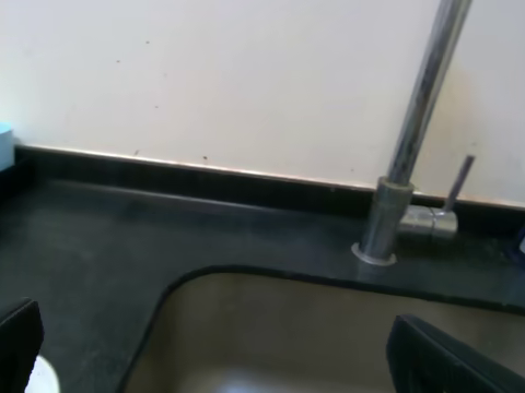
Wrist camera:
[INFO] axial distance tip to the tap: 259 mm
[INFO] hand lateral shift for the tap: right 189 mm
